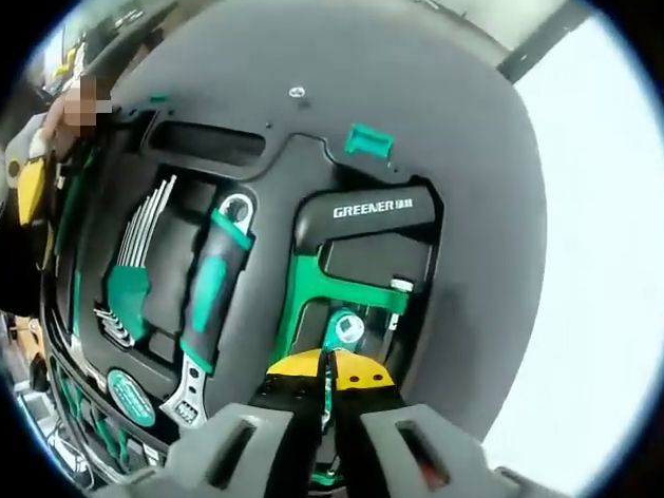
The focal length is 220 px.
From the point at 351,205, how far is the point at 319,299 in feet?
0.192

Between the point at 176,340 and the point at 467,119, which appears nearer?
the point at 176,340

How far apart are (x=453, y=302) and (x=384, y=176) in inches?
4.32

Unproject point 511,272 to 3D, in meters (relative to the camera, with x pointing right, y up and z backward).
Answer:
(0.192, -0.026, -0.181)

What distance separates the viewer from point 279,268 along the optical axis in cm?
12.2

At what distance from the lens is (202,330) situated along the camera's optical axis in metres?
0.110

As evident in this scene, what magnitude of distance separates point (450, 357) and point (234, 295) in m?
0.169

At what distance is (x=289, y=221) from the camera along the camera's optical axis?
12.6cm

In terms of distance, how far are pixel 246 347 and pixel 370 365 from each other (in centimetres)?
7.1

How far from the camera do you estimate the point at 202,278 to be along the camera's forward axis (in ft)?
0.371

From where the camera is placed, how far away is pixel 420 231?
141 mm

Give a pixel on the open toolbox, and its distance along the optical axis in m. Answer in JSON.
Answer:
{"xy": [492, 187], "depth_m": 0.188}

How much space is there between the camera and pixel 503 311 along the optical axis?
0.173 meters

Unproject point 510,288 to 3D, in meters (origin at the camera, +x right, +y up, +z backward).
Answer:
(0.189, -0.042, -0.178)

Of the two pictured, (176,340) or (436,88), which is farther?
(436,88)

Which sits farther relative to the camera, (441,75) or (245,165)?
(441,75)

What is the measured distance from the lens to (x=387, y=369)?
0.414ft

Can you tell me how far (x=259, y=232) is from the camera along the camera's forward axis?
12.3 centimetres
